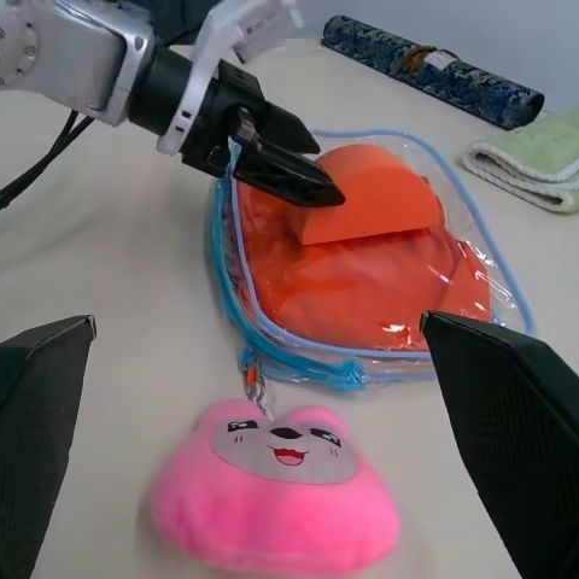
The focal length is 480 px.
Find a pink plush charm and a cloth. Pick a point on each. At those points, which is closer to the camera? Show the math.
Pink plush charm: at (278, 497), depth ~ 17.3 cm
Cloth: at (562, 162), depth ~ 49.9 cm
Compare the depths: 17.3 < 49.9
Answer: pink plush charm
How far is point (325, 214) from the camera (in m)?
0.311
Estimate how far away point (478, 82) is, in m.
0.644
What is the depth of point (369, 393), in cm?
27.6
